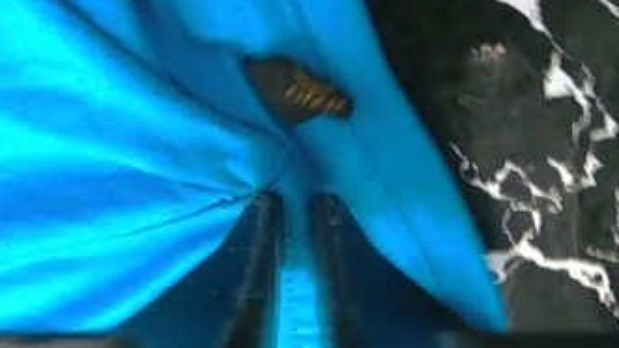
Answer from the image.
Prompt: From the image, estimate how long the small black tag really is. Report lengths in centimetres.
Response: Judging from the image, the small black tag is about 1.8 cm long.

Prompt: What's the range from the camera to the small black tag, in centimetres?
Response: The scene depth at the small black tag is 13.2 cm.

